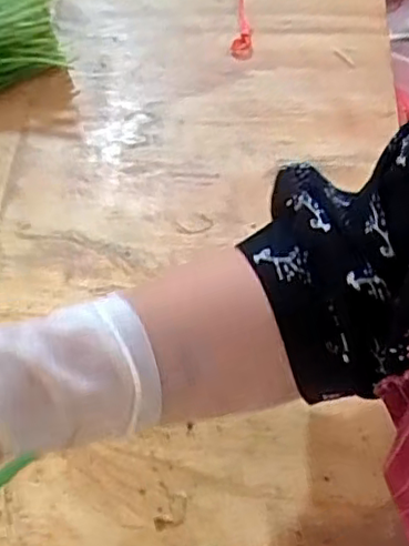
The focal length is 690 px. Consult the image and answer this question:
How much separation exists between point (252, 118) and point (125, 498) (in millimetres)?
329

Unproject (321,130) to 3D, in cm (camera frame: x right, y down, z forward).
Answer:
(9.8, -11.8, 57.3)

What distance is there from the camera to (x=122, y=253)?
1.691 feet

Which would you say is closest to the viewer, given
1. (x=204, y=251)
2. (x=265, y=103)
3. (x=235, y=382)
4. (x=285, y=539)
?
(x=235, y=382)

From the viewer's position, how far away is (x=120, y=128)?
23.28 inches

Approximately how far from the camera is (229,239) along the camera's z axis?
523 mm

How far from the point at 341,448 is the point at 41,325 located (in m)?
0.221

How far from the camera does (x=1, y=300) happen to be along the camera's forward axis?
50.5cm

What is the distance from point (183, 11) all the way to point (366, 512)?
19.37 inches

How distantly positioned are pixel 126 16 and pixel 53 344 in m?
0.486

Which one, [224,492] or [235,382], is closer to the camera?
[235,382]

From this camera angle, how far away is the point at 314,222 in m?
0.320

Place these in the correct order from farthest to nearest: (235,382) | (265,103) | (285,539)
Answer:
(265,103) > (285,539) > (235,382)

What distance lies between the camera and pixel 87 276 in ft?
1.672

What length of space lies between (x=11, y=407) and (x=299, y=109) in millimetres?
404

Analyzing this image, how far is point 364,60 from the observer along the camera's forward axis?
0.618 meters

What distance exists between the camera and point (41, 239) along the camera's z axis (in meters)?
0.527

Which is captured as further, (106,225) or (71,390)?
(106,225)

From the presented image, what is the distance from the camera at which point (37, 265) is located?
0.516 m

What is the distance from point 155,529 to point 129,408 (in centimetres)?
14.4

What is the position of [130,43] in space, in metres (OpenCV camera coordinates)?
(-0.068, -0.211, 0.652)

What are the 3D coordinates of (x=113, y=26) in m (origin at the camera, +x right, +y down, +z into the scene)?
(-0.085, -0.233, 0.669)

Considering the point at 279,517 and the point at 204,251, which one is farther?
the point at 204,251
